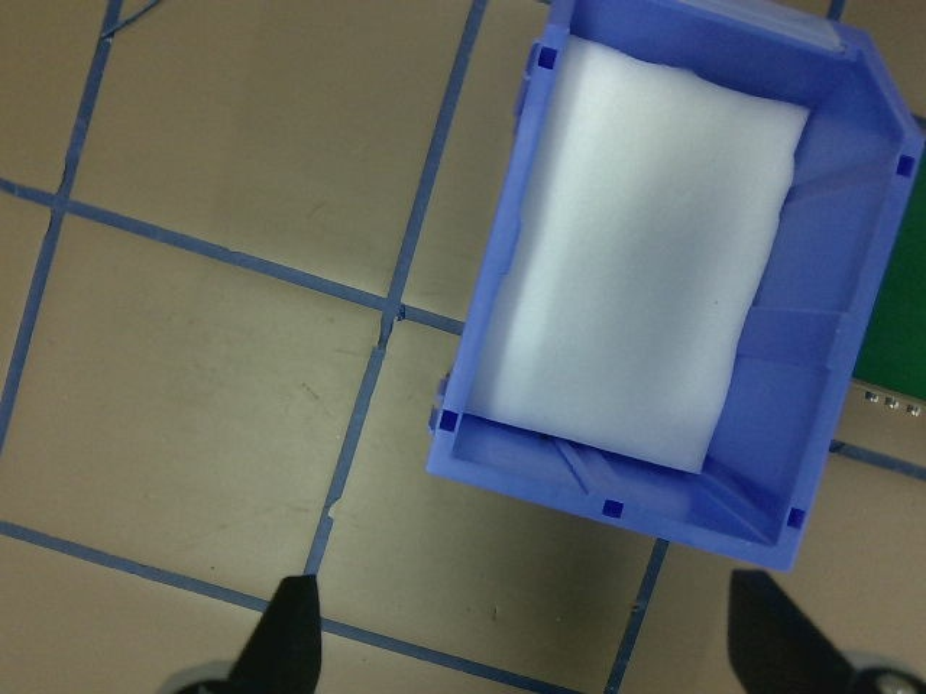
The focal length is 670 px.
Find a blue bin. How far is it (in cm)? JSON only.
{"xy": [741, 509], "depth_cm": 38.9}
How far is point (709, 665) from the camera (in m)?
0.491
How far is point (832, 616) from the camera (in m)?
0.490
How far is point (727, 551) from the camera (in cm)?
34.4
